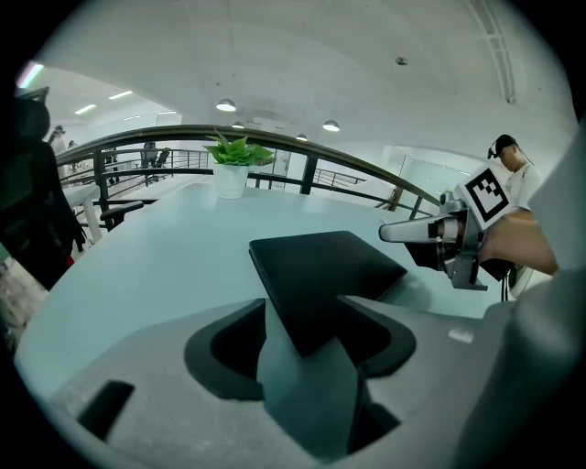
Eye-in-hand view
Input: Report the depth value at the spot at [349, 220]. I need it in inches. Digits only.
Output: 17.1
Input: Depth estimate for the spot at [187, 216], please. I need it in inches. Digits only.
Output: 9.5
Input: I want to know how far the spot at [364, 113] is from the camera. I need it in inches. Digits only.
Output: 131.2
Input: Could you estimate how far the spot at [366, 186] is from the camera? I need it in inches. Digits only.
Output: 107.0
Input: i need the depth for the spot at [355, 218]
I need it in inches. Digits only.
Output: 18.7
Input: How far is the spot at [187, 216] to the spot at [349, 220]? I need it in inches. Digits only.
Output: 17.3
Input: Where along the depth axis is the spot at [347, 133], counting from the camera? I need it in inches. Digits only.
Output: 169.1
Input: Work out how far the spot at [308, 294] is from the camera's viewpoint. I need it in inches. Digits only.
Output: 4.4
